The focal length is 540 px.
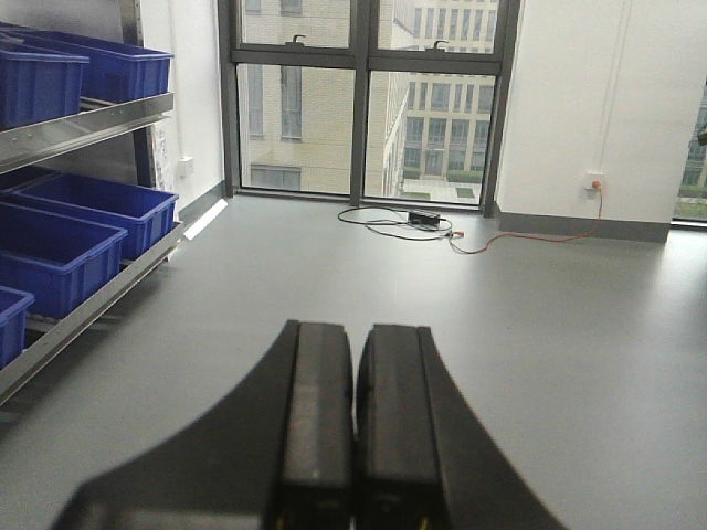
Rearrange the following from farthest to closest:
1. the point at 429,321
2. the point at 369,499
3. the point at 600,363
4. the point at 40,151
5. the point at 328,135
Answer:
the point at 328,135 > the point at 429,321 > the point at 600,363 > the point at 40,151 > the point at 369,499

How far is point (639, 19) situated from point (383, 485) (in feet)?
10.648

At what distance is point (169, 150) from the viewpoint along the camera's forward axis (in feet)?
8.318

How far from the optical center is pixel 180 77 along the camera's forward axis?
2.628 m

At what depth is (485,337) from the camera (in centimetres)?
195.6

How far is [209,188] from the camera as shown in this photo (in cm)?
307.6

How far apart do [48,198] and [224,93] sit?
4.534 feet

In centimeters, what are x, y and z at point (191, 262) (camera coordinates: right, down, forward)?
(-66.9, 9.6, 246.1)

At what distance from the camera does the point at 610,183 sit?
116.10 inches

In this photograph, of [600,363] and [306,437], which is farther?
[600,363]

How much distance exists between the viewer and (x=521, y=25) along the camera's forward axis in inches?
112.29

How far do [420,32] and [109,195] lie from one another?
199.0 centimetres

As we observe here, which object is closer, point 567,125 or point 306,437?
point 306,437

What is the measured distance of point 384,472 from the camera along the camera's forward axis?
0.077m

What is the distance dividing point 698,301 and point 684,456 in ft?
3.457

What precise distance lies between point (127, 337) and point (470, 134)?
2276 millimetres

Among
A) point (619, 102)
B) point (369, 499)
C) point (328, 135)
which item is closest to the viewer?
point (369, 499)

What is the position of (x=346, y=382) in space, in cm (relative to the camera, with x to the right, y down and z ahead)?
(0.1, 2.5, 9.8)

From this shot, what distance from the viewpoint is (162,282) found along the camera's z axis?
7.433 ft

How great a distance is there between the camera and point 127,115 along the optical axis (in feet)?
5.993

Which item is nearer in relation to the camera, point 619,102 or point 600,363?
point 600,363

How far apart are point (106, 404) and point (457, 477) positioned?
1.671 m

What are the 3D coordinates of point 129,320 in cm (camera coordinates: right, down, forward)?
(-75.4, 28.6, 196.4)
